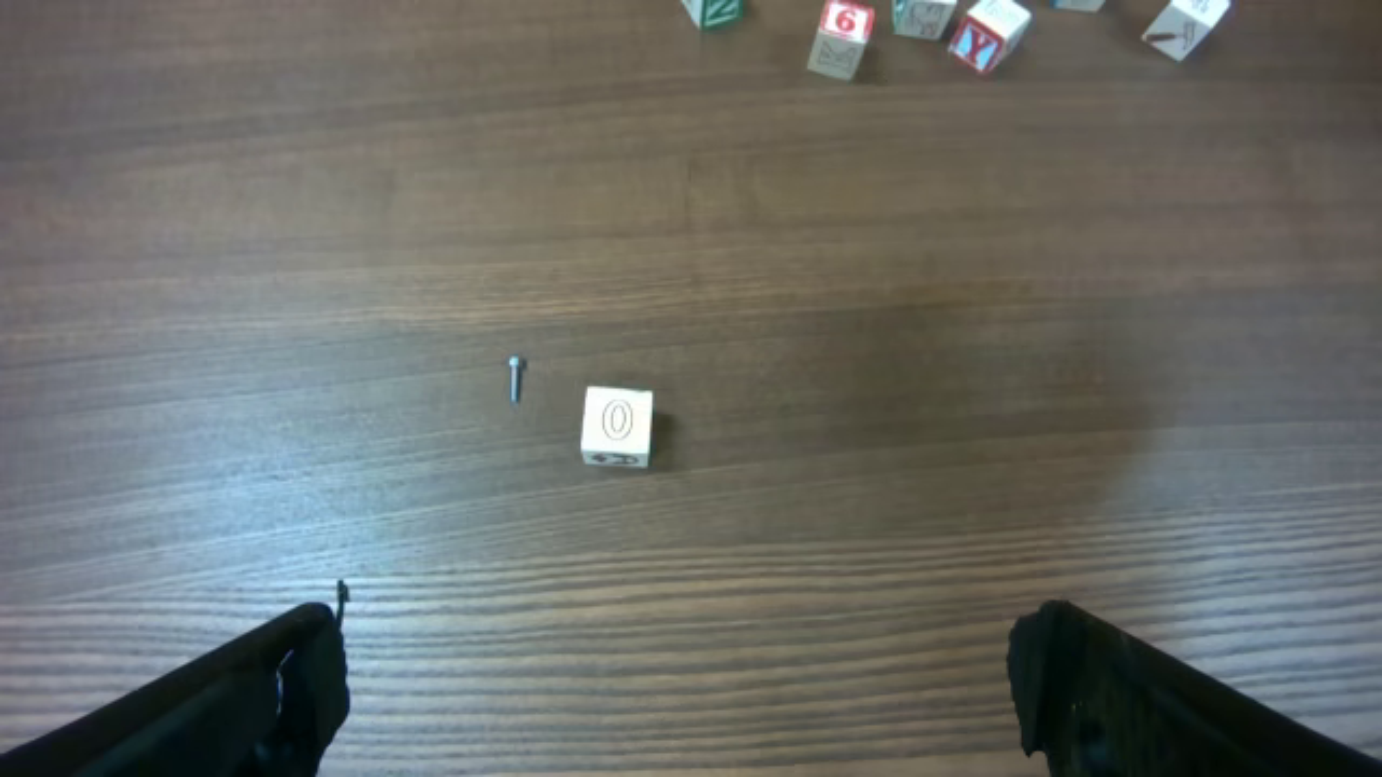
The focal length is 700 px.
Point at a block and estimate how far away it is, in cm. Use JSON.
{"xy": [616, 424], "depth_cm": 31.6}
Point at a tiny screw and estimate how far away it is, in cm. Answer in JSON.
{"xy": [515, 359], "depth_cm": 34.9}
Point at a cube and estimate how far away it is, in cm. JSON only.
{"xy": [847, 55], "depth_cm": 41.9}
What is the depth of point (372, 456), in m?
0.33
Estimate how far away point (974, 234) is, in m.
0.40
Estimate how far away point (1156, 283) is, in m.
0.40
